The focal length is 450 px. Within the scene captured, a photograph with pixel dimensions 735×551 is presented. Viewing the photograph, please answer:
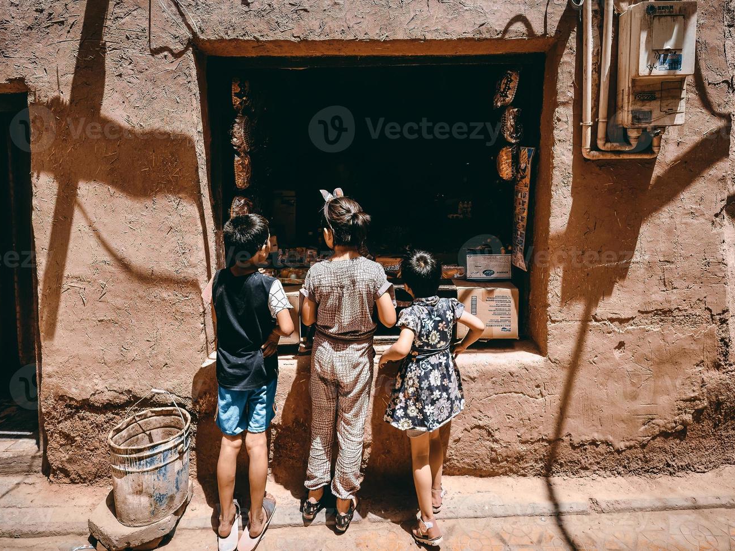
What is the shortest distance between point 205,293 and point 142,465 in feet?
3.42

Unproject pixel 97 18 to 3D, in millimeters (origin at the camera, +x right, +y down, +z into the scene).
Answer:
(-1661, -1577, 2803)

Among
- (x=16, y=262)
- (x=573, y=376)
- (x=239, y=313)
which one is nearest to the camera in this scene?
(x=239, y=313)

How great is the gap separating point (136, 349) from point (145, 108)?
1551 millimetres

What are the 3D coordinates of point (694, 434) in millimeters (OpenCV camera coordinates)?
(2277, 1111, 3150)

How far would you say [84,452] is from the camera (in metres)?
3.13

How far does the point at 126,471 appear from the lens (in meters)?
2.59

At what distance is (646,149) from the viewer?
9.26 ft

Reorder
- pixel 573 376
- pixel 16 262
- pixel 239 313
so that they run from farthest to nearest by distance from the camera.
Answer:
pixel 16 262, pixel 573 376, pixel 239 313

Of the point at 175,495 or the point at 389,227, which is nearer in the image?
the point at 175,495

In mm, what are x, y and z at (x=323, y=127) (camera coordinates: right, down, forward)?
(-386, -1307, 4011)

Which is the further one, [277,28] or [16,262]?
[16,262]

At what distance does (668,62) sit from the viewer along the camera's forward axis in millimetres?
2487

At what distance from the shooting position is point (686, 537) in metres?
2.68

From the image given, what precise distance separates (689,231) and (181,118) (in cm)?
334

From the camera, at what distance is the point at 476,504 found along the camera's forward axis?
294 centimetres

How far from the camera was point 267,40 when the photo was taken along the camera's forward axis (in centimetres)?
277

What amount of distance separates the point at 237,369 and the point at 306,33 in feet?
6.70

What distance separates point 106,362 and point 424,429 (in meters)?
2.13

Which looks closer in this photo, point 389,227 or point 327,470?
point 327,470

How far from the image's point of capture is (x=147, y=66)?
282cm

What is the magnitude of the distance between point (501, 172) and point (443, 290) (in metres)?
0.95

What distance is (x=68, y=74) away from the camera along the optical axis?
284cm
